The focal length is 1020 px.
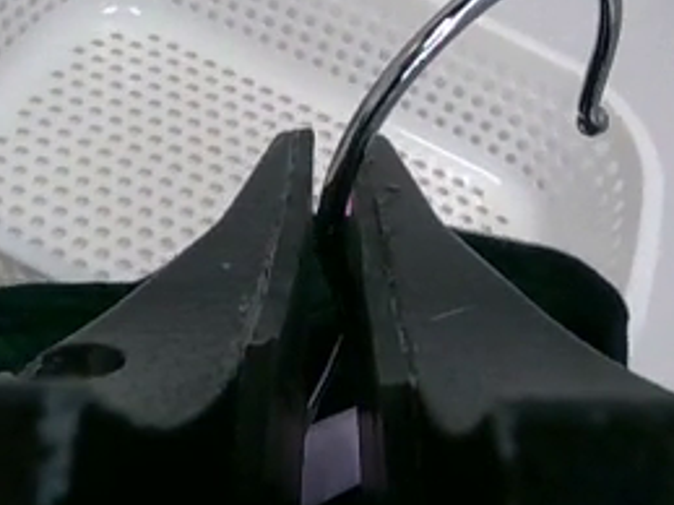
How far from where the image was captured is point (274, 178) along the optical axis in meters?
0.12

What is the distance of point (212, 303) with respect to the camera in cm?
8.8

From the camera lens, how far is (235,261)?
9.6 cm

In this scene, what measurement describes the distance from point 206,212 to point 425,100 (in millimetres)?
131

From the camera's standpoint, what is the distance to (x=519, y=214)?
1.748 feet

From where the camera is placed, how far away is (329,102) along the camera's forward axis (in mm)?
537

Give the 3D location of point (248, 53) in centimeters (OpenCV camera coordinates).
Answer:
(-5.0, -10.7, 53.7)

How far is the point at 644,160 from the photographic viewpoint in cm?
47.4

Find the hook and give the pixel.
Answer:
(443, 22)

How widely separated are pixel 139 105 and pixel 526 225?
21.1 cm

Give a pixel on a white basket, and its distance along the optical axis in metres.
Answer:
(87, 87), 0.505 metres

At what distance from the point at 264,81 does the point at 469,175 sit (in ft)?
0.40

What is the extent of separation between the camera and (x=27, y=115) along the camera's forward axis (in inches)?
19.24

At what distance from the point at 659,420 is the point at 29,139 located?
47.4 centimetres

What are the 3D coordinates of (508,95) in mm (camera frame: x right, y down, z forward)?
(86, -80, 513)

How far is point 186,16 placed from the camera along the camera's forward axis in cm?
53.4
